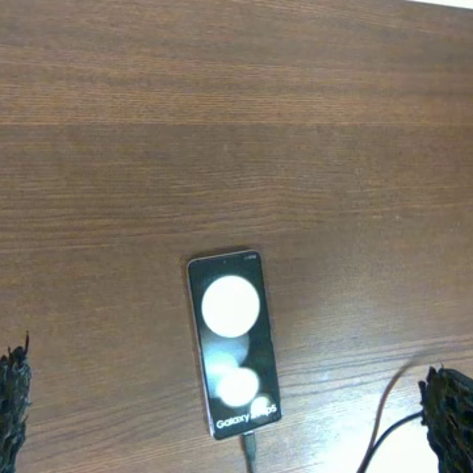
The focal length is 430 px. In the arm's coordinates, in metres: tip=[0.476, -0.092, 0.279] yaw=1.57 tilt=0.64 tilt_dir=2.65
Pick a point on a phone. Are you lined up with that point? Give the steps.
Phone: pixel (224, 275)
Going straight down, the gripper lands at: (121, 305)
Gap right in the image ≈ 0.089 m
Gap up in the image ≈ 0.026 m
Image right, in the arm's axes = (cos(yaw), sin(yaw)) = (cos(1.57), sin(1.57)) = (0.001, 1.000)
Image up, in the arm's axes = (-sin(yaw), cos(yaw)) = (-1.000, 0.001)
Move = gap right × image right + gap up × image up = 0.089 × (0.001, 1.000) + 0.026 × (-1.000, 0.001) = (-0.026, 0.089) m
New position = tip + move = (0.476, -0.092) + (-0.026, 0.089) = (0.450, -0.003) m
Distance to move = √((-0.026)² + 0.089²) = 0.093 m
Lined up (within 0.02 m)? 0.093 ≥ 0.02, so no
